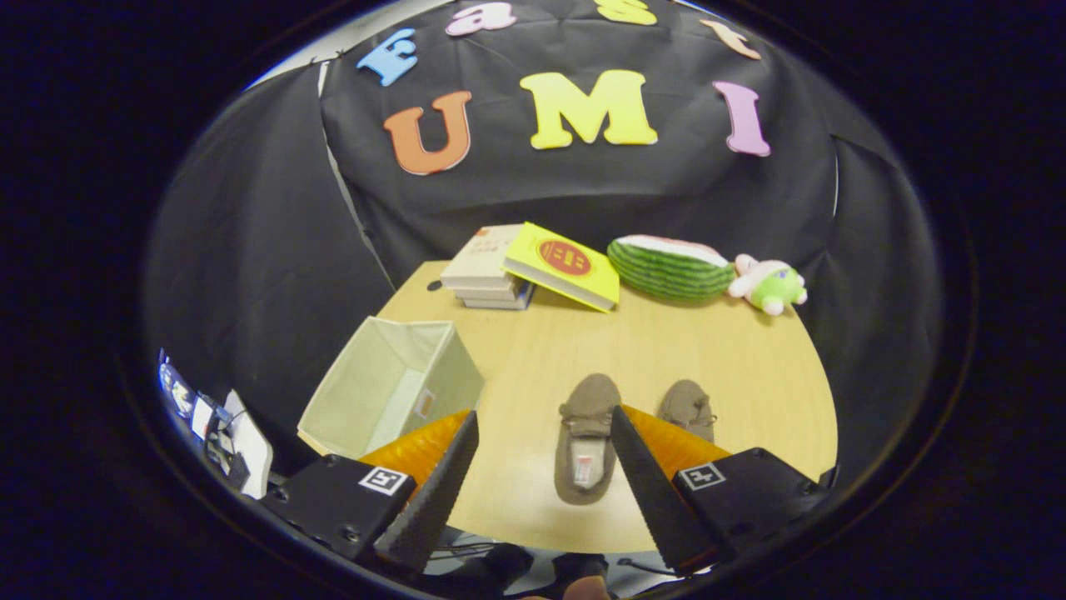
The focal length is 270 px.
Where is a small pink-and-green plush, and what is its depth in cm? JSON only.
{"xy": [770, 287], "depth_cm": 45.4}
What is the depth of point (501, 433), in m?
0.404
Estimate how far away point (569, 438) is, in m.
0.324
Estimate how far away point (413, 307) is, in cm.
75.7
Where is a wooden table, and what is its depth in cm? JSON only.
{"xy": [749, 375], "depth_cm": 39.5}
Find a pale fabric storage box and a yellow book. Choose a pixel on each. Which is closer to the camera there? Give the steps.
Pale fabric storage box: pixel (391, 387), depth ≈ 48.9 cm
Yellow book: pixel (566, 265), depth ≈ 60.3 cm
Depths: 48.9 < 60.3
Closer: pale fabric storage box
